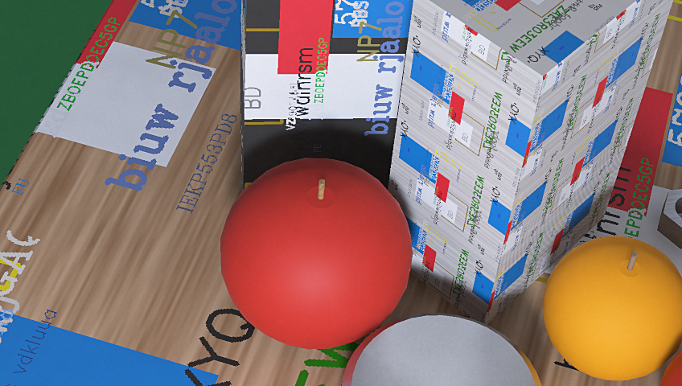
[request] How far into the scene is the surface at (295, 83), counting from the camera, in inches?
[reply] 25.5
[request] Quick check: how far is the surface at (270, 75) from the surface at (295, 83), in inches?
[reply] 0.5
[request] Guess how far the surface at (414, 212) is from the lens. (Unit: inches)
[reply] 26.0
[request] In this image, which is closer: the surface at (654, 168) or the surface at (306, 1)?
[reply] surface at (306, 1)
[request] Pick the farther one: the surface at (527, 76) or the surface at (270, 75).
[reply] surface at (270, 75)
